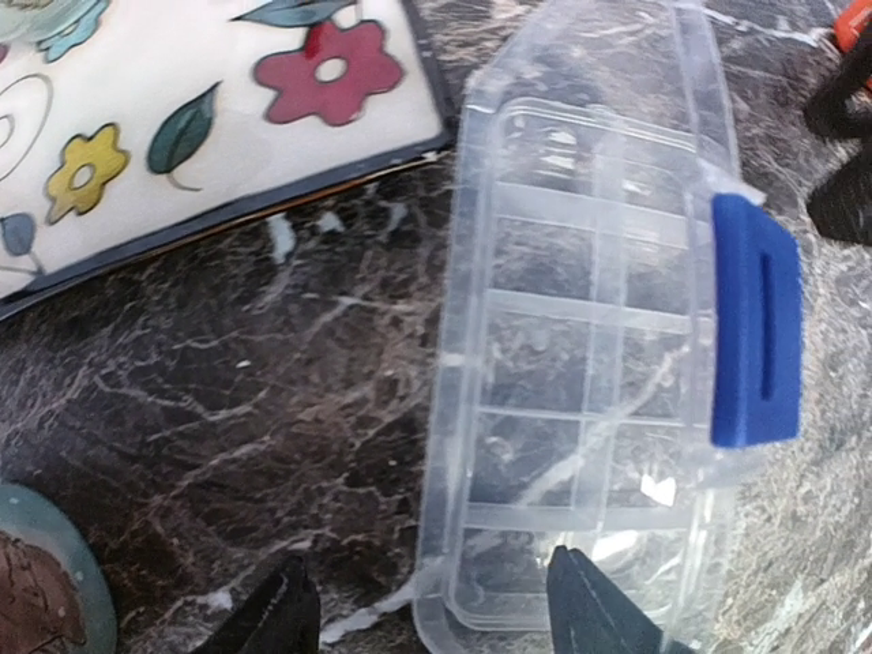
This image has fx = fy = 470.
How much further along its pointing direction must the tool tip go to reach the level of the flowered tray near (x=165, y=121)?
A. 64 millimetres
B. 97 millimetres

A. 64 millimetres

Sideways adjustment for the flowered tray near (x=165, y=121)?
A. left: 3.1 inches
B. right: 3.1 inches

A. left: 3.1 inches

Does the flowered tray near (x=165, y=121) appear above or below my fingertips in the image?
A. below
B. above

B. above

